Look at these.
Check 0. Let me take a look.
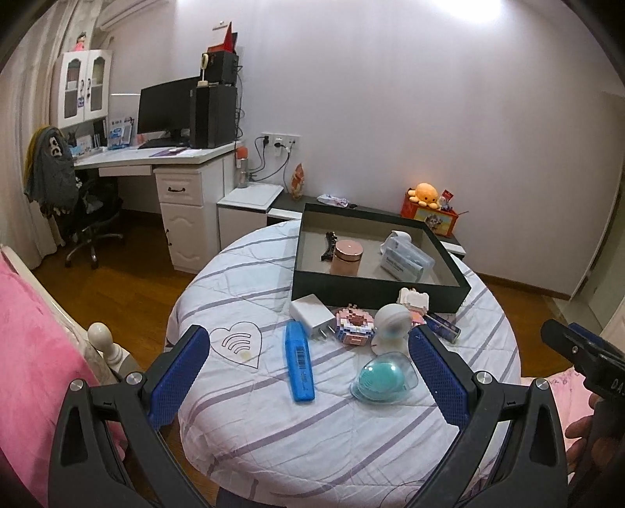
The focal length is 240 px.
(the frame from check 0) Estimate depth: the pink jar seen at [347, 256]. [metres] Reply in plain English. About 0.354 m.
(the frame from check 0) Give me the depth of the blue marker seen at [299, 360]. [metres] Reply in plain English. The camera is 0.242 m from the blue marker seen at [299, 360].
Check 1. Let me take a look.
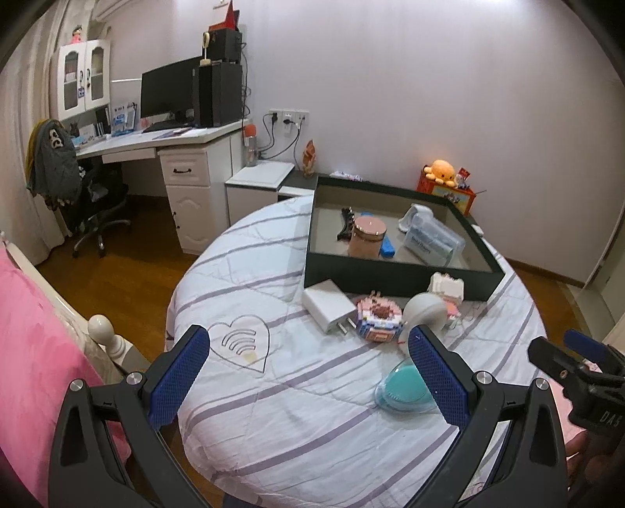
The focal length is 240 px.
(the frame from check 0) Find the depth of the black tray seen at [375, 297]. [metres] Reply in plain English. It's 0.324 m away.
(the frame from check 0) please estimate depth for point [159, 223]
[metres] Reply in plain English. 1.813 m from the camera.
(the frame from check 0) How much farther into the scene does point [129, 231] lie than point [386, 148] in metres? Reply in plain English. The gap is 0.333 m.
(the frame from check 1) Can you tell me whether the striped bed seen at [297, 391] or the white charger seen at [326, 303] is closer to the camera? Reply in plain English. the striped bed
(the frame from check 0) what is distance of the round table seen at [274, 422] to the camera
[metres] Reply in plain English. I'd estimate 0.189 m.
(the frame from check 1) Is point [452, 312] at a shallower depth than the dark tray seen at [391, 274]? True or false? True
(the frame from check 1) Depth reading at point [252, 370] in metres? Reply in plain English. It's 0.199 m away.
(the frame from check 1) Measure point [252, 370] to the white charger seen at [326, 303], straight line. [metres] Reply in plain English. Around 0.101 m.
